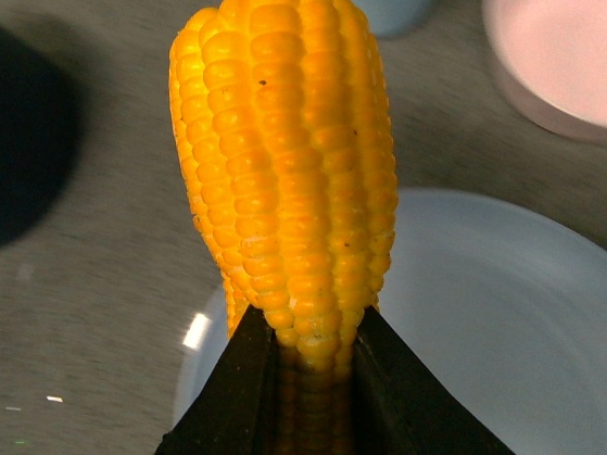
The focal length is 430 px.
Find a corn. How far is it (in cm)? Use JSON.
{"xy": [279, 115], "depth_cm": 7.6}
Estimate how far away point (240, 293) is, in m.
0.087
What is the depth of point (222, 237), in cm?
8.3
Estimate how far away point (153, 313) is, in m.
0.253
